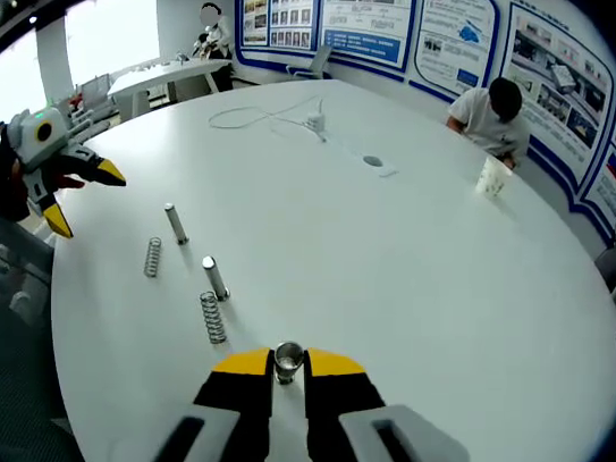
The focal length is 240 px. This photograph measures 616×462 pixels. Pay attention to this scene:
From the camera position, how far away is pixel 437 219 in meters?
0.35

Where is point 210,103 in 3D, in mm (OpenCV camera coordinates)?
(-313, -424, 661)

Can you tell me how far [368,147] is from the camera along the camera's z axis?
49.5 centimetres

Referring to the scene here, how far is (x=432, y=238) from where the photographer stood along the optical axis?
12.42 inches

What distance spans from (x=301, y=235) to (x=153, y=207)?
229 mm

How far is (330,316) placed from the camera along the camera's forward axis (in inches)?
8.83

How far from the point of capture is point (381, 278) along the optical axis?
0.26m

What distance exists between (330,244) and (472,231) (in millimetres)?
261

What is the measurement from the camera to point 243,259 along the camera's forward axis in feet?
0.85

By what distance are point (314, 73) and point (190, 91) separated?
162.6cm

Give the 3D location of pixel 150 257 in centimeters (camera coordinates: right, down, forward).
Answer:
(-18.8, 3.0, 24.0)

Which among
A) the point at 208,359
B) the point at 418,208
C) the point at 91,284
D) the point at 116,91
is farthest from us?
the point at 116,91

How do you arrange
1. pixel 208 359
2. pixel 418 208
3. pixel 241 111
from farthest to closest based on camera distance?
pixel 241 111
pixel 418 208
pixel 208 359

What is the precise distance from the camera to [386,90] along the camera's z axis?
78.35 inches

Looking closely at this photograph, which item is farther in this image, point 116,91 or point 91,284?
point 116,91

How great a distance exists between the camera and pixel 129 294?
0.21 m

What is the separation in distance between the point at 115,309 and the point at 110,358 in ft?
0.19

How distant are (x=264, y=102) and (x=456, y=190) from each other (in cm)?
59.5

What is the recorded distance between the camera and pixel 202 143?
0.45 metres

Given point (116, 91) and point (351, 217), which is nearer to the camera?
point (351, 217)

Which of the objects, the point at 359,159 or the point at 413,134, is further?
the point at 413,134

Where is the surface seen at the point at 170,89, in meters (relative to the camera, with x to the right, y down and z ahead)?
(-2.010, -2.170, 2.692)

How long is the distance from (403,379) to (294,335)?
115 millimetres
